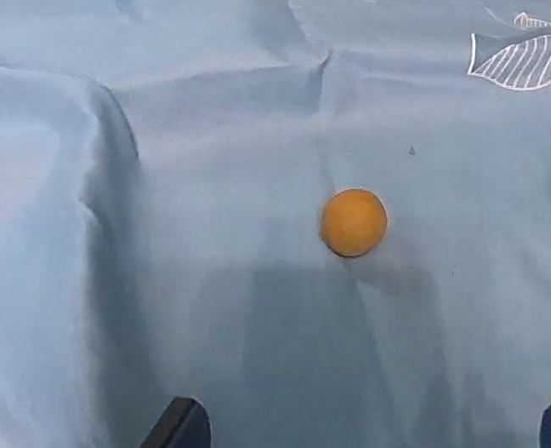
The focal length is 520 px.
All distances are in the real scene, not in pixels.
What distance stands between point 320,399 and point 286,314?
0.115 ft

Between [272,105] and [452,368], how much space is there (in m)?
0.144

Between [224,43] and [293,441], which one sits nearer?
[293,441]

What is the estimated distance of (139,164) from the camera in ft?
0.764

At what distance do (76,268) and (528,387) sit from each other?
0.168 m

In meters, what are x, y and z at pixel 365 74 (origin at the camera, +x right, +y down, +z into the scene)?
(0.043, -0.075, 0.252)

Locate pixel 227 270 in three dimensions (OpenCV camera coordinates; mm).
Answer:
(-19, 18, 202)

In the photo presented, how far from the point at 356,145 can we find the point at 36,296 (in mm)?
159

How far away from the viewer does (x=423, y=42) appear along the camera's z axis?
0.263 m

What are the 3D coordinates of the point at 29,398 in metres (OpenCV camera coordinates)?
(-0.087, 0.056, 0.157)

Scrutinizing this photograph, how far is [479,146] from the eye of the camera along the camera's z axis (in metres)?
0.251

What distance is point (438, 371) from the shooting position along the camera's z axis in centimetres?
17.7

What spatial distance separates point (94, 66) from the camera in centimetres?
26.0

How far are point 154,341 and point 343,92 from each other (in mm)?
148

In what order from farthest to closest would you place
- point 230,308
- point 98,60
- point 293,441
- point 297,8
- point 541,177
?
point 297,8 > point 98,60 > point 541,177 > point 230,308 > point 293,441

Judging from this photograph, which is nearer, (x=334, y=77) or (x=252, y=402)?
(x=252, y=402)

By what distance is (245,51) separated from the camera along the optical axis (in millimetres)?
241

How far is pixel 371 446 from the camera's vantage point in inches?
6.28

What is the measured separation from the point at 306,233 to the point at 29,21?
9.92 inches

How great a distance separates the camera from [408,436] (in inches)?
6.36

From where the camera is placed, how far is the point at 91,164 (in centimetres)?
19.5

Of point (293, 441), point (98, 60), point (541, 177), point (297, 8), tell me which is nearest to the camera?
point (293, 441)

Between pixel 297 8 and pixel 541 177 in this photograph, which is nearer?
pixel 541 177
